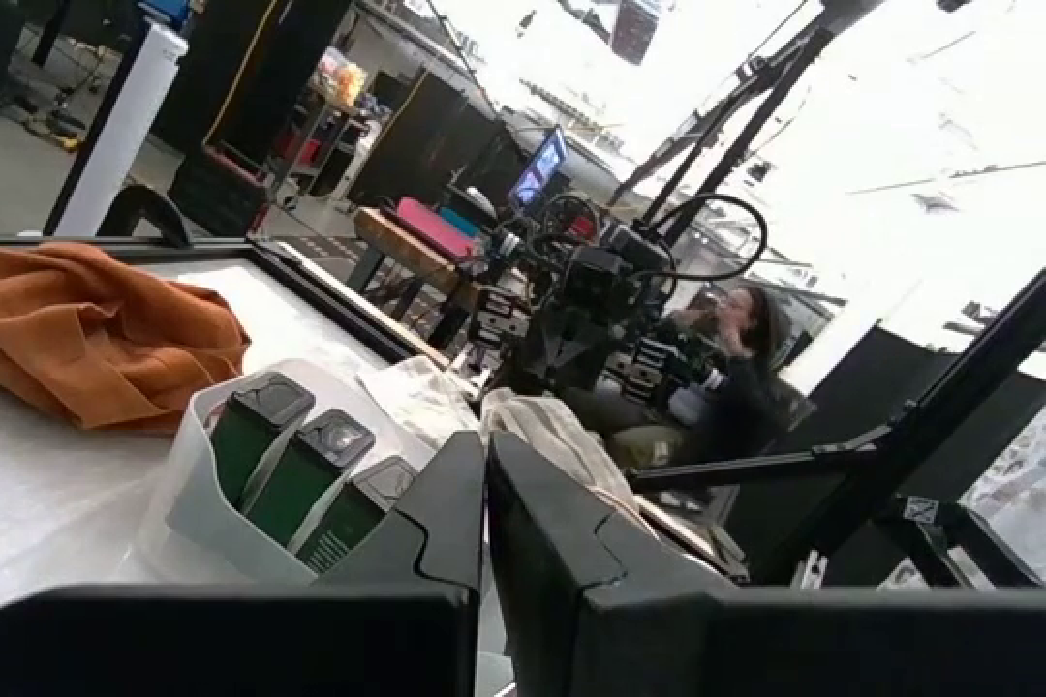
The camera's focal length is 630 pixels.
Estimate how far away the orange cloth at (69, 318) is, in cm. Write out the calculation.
True size ≈ 9.7 cm
Endpoints: (37, 406), (96, 249)
Apparent size = sqrt((96 - 37)^2 + (406 - 249)^2) = 168 px
Distance from the camera = focal length * true size / apparent size = 630 * 9.7 / 168 = 36.4 cm
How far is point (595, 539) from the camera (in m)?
0.067
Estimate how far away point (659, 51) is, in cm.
426.6
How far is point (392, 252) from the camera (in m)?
1.833
